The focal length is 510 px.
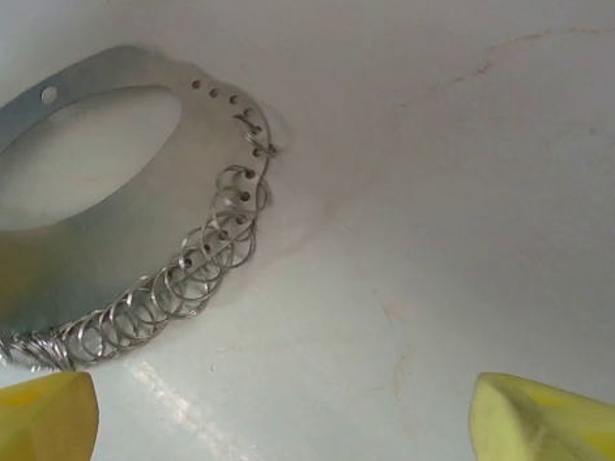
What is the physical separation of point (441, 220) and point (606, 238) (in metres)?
0.05

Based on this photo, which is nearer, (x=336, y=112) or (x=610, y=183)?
(x=610, y=183)

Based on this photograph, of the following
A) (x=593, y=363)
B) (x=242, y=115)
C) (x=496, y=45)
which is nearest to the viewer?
(x=593, y=363)

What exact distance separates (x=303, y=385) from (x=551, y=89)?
14.2 centimetres

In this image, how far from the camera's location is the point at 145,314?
219mm

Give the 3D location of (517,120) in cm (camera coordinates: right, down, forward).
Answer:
(7.6, -4.0, 19.0)

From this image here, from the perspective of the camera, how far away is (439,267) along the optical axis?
0.19m

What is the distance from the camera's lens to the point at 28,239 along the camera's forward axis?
242 mm

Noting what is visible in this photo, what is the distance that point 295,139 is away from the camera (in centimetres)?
21.1

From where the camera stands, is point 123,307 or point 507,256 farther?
point 123,307

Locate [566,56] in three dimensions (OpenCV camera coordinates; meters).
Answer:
(0.093, -0.063, 0.188)

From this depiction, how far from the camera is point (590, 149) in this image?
0.18 meters

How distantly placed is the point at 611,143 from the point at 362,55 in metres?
0.10

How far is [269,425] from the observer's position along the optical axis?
0.20 meters

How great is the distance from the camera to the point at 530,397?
82 mm

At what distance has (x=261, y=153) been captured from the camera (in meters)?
0.21

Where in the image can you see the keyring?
[84, 263]

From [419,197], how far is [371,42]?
0.221 ft
